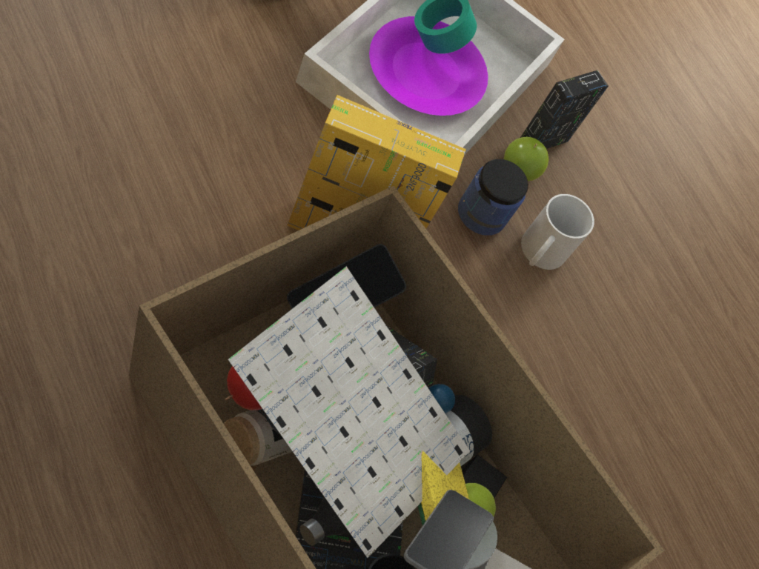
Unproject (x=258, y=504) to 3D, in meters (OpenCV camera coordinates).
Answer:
(-0.142, 0.259, 1.207)

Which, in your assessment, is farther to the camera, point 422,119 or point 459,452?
point 422,119

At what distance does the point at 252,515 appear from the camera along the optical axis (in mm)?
1245

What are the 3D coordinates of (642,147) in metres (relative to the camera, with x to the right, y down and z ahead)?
(0.487, -0.254, 1.909)

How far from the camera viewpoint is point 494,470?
1462 millimetres

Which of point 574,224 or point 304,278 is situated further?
point 574,224

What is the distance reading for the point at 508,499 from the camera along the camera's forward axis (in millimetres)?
1505

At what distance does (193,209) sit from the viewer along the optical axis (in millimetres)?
1593

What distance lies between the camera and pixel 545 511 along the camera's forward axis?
4.807 ft

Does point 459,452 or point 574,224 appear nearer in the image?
point 459,452

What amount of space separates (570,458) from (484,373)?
0.170 meters

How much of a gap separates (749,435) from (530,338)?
0.396 m

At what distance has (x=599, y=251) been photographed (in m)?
1.768

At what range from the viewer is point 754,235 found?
1.883 metres

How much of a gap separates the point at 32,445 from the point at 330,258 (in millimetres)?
486

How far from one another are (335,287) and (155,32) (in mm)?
684

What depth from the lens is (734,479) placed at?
5.340 ft

